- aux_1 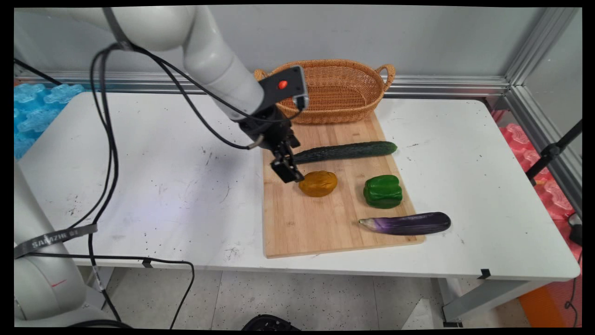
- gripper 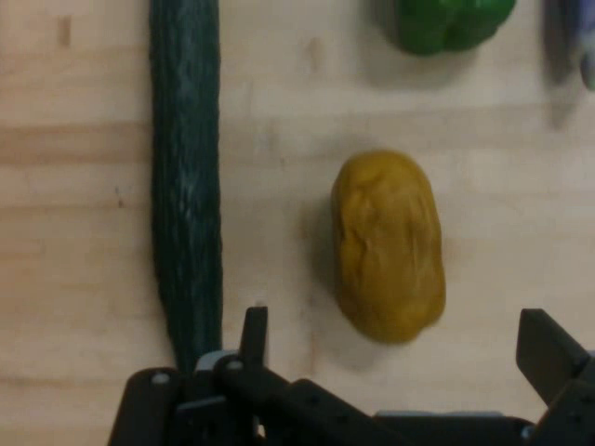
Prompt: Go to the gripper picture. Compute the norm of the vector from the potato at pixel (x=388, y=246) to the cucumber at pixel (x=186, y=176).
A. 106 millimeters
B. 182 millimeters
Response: A

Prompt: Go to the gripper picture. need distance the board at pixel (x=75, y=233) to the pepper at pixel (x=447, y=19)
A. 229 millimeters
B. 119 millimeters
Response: A

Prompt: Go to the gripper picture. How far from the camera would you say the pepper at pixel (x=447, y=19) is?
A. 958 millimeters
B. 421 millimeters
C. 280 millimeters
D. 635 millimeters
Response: C

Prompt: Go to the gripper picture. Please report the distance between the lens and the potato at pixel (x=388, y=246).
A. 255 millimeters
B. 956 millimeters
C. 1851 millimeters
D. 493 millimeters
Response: A

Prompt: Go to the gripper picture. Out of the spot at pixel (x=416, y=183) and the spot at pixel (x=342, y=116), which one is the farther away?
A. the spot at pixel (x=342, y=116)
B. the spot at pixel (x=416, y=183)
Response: A

